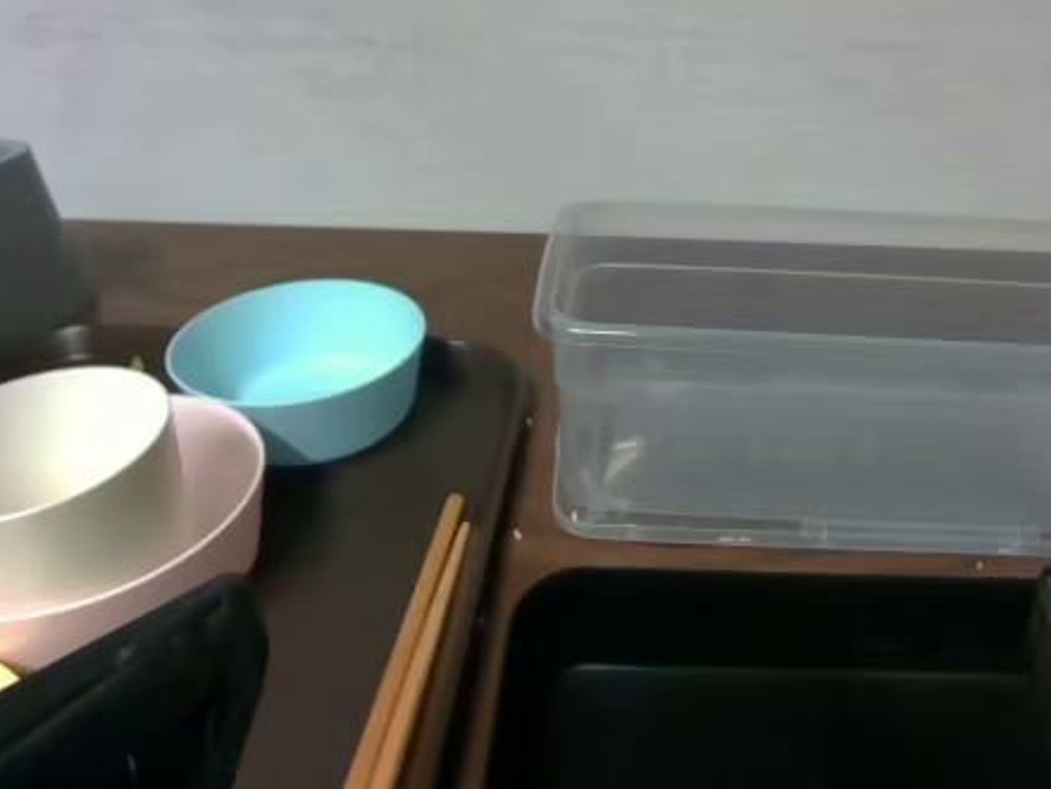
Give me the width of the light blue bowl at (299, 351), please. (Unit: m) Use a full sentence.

The width across the light blue bowl at (299, 351) works out to 0.112 m.

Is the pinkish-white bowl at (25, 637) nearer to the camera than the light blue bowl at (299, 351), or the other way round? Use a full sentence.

Of the light blue bowl at (299, 351) and the pinkish-white bowl at (25, 637), the camera is closer to the pinkish-white bowl.

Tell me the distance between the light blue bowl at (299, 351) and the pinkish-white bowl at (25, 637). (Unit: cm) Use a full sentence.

The distance separating the light blue bowl at (299, 351) and the pinkish-white bowl at (25, 637) is roughly 21.3 cm.

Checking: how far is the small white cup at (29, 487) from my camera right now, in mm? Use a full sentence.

The distance between the lens and the small white cup at (29, 487) is 261 mm.

